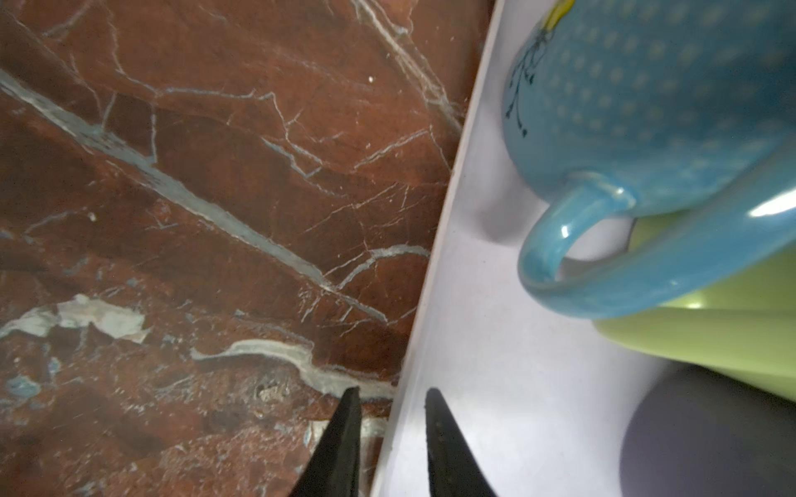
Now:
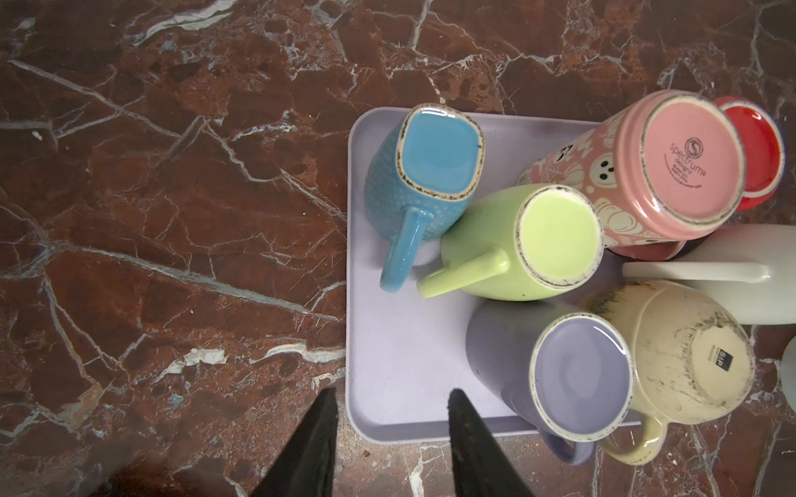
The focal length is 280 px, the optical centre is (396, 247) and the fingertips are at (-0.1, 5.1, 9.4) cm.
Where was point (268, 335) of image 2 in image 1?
[240, 312]
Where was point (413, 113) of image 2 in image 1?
out of view
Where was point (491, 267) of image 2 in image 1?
out of view
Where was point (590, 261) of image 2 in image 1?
out of view
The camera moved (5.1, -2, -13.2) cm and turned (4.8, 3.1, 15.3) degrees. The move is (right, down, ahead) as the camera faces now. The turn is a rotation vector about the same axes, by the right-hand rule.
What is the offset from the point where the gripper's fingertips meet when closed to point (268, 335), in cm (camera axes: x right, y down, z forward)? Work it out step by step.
Same point in image 1: (240, 312)
Lens distortion: small, but non-square pixels can throw off triangulation
Estimated depth ≈ 23.6 cm
Right of the camera ≈ -10.8 cm
Down from the camera ≈ 7.0 cm
From the fingertips = (right, down, depth) − fingertips = (-10.8, 7.0, 23.6) − (-0.1, 5.1, 9.4) = (-10.7, 1.9, 14.2) cm
Between the fingers? no
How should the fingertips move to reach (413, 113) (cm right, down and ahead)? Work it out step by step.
Same point in image 1: out of view, so can't triangulate
Estimated depth ≈ 15.5 cm
Right of the camera ≈ 1.0 cm
Down from the camera ≈ -6.9 cm
From the fingertips = (right, down, depth) − fingertips = (1.0, -6.9, 15.5) − (-0.1, 5.1, 9.4) = (1.1, -12.0, 6.1) cm
Between the fingers? no
